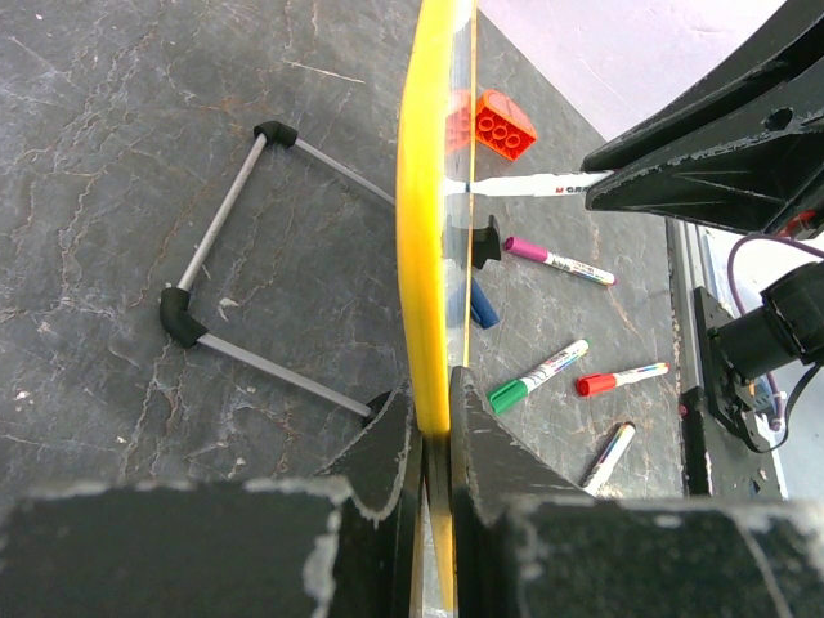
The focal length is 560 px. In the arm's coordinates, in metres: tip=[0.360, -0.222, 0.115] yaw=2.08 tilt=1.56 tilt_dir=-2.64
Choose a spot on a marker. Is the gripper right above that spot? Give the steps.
Marker: pixel (519, 386)
Going straight down, the gripper lands at: (282, 501)
Offset right in the picture ~ 0.130 m
Offset up in the picture ~ 0.096 m
Picture right, in the arm's axes = (cos(yaw), sin(yaw)) = (cos(2.08), sin(2.08)) = (-0.487, 0.873)
Picture up, in the arm's axes = (-sin(yaw), cos(yaw)) = (-0.873, -0.487)
Move = offset right * picture right + offset up * picture up = 0.130 * (-0.487, 0.873) + 0.096 * (-0.873, -0.487) = (-0.147, 0.067) m
Target = tip + move = (0.360, -0.222) + (-0.147, 0.067) = (0.213, -0.155) m
Length of the move = sqrt((-0.147)**2 + 0.067**2) = 0.162 m
Lined up (within 0.02 m)? 0.162 >= 0.02, so no
